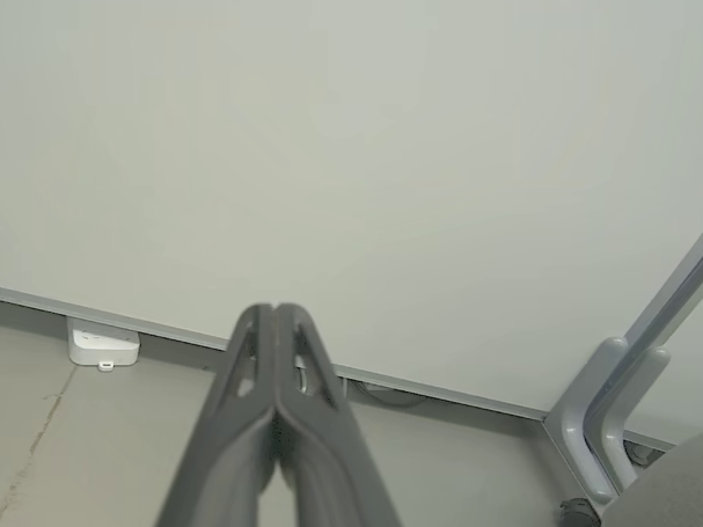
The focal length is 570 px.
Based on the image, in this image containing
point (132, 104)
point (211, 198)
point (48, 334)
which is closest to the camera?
point (132, 104)

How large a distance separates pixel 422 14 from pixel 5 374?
67.0 centimetres

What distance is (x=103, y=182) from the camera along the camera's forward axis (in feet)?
2.152

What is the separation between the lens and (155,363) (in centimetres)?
81.1

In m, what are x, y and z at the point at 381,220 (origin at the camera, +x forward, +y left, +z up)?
(0.727, -0.038, 0.054)

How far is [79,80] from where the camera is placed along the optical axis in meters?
0.596

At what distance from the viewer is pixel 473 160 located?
70.1 cm

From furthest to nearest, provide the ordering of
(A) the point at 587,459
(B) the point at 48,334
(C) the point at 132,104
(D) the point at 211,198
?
(A) the point at 587,459, (B) the point at 48,334, (D) the point at 211,198, (C) the point at 132,104

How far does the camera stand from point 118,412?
70.9cm

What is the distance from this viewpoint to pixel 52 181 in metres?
0.646

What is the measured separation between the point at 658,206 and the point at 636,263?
8.3 cm

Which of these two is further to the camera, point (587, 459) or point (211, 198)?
point (587, 459)

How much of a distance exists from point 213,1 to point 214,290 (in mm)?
354

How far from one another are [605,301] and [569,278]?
0.240ft

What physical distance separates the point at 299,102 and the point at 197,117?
0.117 meters

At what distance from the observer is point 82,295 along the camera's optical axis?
0.729 metres

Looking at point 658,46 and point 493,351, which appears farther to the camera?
point 493,351

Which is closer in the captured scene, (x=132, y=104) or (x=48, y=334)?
(x=132, y=104)

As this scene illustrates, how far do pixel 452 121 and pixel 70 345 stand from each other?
60.1 cm

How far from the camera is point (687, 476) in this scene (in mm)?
608

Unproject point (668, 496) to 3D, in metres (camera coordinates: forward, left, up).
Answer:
(0.616, -0.334, -0.246)

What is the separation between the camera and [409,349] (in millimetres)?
837

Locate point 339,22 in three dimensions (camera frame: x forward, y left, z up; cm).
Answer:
(60.3, 1.2, 25.4)
